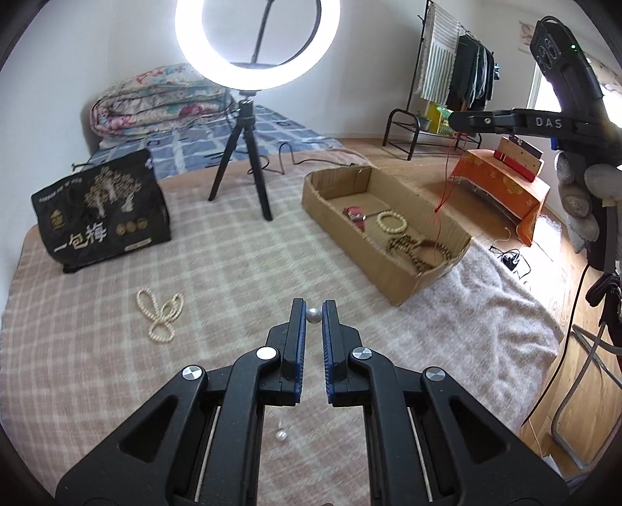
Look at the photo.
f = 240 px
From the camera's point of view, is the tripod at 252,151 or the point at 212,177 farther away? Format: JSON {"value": "point at 212,177"}
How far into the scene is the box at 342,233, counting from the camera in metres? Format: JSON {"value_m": 0.333}
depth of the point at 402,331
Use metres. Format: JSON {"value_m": 0.260}
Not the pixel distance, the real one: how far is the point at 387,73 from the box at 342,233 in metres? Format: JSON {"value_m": 2.153}
